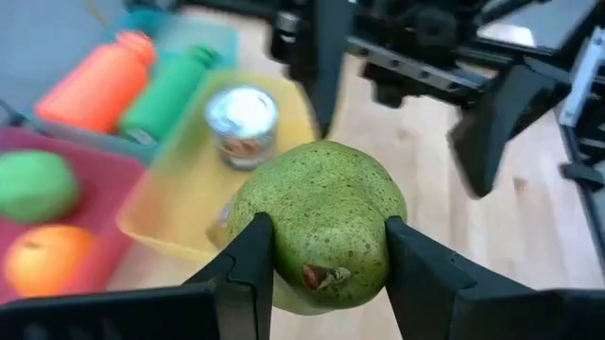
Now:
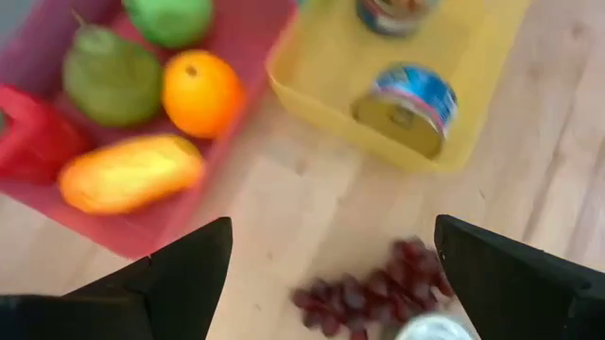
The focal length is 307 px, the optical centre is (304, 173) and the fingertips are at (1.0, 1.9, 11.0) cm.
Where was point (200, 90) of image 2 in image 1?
[40, 260]
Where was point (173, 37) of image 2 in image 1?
[30, 215]
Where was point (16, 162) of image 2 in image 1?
out of view
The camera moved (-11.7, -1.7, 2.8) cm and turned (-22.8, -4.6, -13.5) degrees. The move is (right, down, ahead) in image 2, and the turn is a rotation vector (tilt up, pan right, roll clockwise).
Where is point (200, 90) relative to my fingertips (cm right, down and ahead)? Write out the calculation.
Match in image 1: (40, 260)
Lens distortion: small
With the camera's turn undone = (40, 260) rotated by (22.8, 4.6, 13.5) degrees = (80, 77)
Parallax in x = 80 - 200 = -120 px
Pixels from centre = 80 - 304 = -224 px
Depth = (focal length · move right - pixels from centre · move ahead) / parallax = (307 · (-11.7) - (-224) · 2.8) / (-120) = (-3591.9 - (-627.2)) / (-120) = -2964.7 / (-120) = 24.7 cm
Right of the camera = (x - centre x) · depth / focal length = (200 - 304) · 24.7 / 307 = -8.4 cm
Down from the camera = (y - centre y) · depth / focal length = (90 - 173) · 24.7 / 307 = -6.7 cm
Offset = (right, down, depth) - fingertips = (-8.4, -6.7, 24.7) - (1.0, 1.9, 11.0) = (-9.4, -8.6, 13.7) cm
Between the fingers? no
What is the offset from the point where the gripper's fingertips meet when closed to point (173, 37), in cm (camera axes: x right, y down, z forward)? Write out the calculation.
Match in image 1: (30, 215)
Lens distortion: small
With the camera's turn undone = (30, 215) rotated by (22.8, 4.6, 13.5) degrees = (68, 29)
Parallax in x = 68 - 173 = -105 px
Pixels from centre = 68 - 304 = -236 px
Depth = (focal length · move right - pixels from centre · move ahead) / parallax = (307 · (-11.7) - (-236) · 2.8) / (-105) = (-3591.9 - (-660.8)) / (-105) = -2931.1 / (-105) = 27.9 cm
Right of the camera ≈ -12.1 cm
Down from the camera ≈ -12.5 cm
Offset = (right, down, depth) - fingertips = (-12.1, -12.5, 27.9) - (1.0, 1.9, 11.0) = (-13.1, -14.4, 16.9) cm
Between the fingers? no
